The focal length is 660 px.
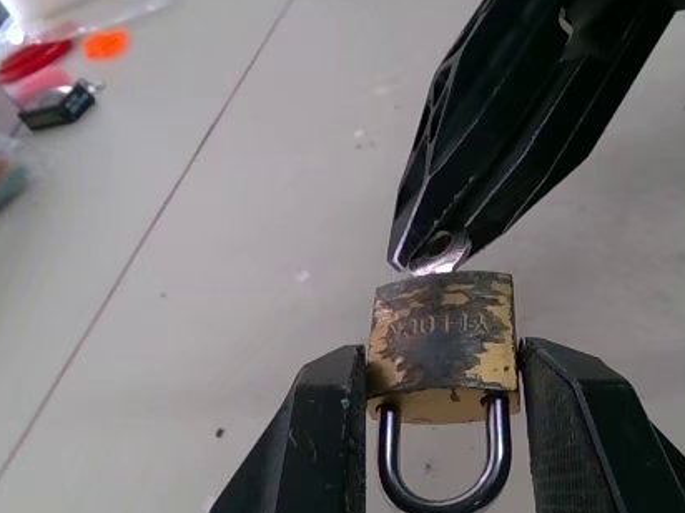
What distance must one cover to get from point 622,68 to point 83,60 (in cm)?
51.8

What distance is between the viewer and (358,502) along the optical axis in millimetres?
69

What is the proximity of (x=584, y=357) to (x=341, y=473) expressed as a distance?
40mm

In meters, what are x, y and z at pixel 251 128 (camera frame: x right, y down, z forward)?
(-0.048, -0.067, 0.359)

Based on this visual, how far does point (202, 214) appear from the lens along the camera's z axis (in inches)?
12.35

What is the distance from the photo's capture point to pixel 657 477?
0.202 ft

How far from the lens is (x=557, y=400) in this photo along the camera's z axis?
79mm

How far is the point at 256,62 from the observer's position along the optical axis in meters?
0.42

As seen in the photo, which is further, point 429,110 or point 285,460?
point 429,110

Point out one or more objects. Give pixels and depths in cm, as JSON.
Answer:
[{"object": "small tarnished yellow-brass padlock", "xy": [446, 341], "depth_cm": 9.7}]

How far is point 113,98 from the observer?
1.543 feet

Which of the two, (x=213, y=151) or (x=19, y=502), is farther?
(x=213, y=151)

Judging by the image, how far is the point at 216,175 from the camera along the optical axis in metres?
0.34

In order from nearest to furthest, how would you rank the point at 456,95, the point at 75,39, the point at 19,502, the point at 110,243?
the point at 456,95 < the point at 19,502 < the point at 110,243 < the point at 75,39

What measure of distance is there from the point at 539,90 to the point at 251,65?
328mm

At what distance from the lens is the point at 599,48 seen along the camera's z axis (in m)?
0.12

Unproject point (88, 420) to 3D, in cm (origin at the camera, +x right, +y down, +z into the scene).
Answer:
(-9.2, 6.0, 24.0)

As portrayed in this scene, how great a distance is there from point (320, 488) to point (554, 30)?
97 millimetres
